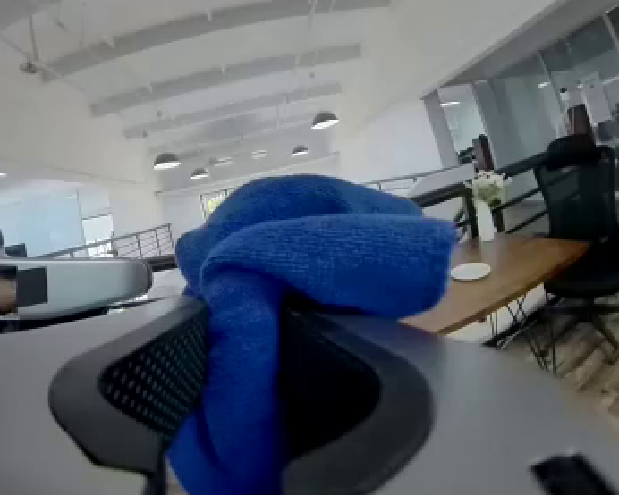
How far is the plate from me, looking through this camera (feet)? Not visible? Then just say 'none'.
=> Approx. 3.5 ft.
